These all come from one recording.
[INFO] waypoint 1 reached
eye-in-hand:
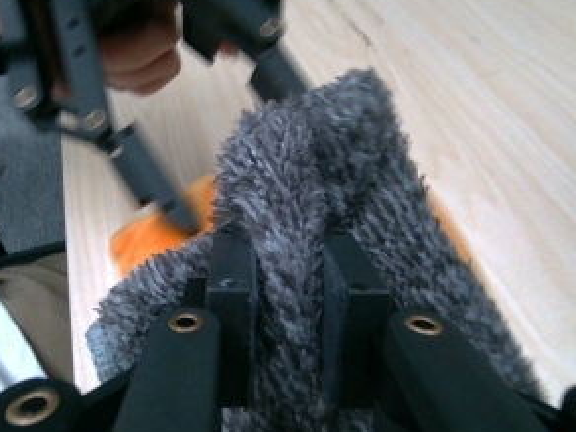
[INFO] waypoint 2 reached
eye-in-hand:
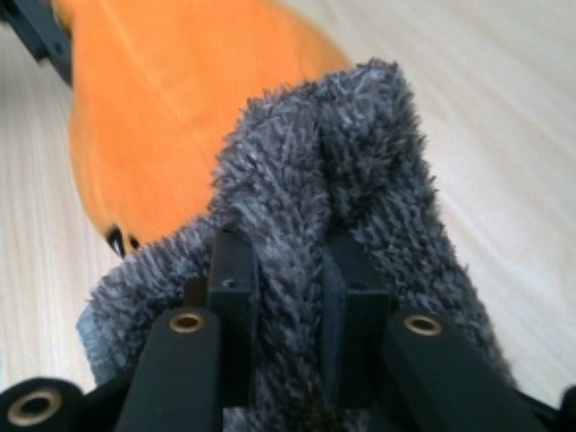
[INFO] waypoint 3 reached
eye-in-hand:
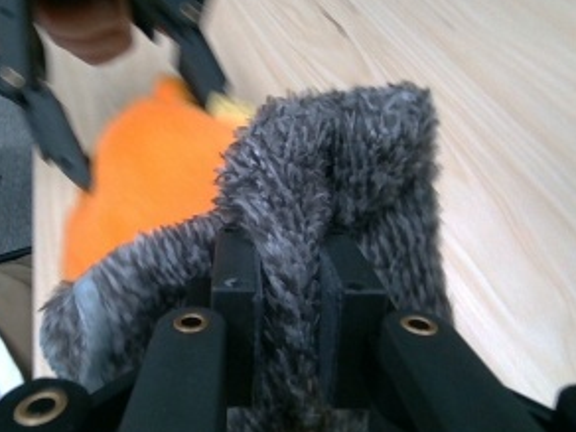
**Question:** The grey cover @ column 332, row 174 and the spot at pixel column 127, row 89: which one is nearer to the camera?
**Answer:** The grey cover @ column 332, row 174

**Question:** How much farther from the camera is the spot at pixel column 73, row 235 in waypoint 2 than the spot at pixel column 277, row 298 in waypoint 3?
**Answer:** 14.6 centimetres

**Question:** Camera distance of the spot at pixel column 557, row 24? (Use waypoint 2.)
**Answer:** 27.5 centimetres

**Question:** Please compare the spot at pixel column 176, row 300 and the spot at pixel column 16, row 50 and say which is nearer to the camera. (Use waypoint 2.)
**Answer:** The spot at pixel column 176, row 300

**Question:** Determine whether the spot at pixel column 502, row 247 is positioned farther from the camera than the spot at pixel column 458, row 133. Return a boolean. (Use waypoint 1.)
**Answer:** False

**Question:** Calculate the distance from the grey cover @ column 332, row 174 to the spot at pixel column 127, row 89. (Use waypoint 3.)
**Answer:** 29.9 centimetres

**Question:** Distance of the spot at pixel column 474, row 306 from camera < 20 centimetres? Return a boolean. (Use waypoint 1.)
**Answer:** True

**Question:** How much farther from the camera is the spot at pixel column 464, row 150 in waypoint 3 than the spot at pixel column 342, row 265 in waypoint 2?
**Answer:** 20.5 centimetres

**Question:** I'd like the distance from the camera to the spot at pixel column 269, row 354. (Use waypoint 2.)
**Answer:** 8.1 centimetres

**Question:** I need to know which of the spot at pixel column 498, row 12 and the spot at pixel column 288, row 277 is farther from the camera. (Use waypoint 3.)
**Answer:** The spot at pixel column 498, row 12

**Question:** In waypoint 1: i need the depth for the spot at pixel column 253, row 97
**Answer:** 33.7 centimetres

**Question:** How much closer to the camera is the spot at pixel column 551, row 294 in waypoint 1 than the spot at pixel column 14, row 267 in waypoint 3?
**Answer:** 10.1 centimetres

